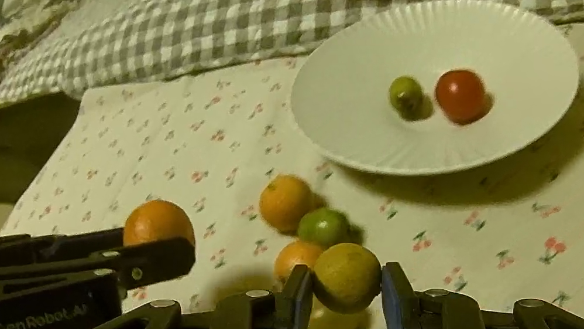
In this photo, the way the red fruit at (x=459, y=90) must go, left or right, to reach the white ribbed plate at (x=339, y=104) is left.
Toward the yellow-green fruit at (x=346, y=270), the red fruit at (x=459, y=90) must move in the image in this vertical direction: down.
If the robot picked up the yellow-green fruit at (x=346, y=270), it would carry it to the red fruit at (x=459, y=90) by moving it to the right in the frame.
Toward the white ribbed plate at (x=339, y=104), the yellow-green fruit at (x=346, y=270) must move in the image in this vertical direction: up.
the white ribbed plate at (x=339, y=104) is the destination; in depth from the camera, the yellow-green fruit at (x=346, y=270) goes farther
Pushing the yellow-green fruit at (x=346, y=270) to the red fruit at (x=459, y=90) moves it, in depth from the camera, farther
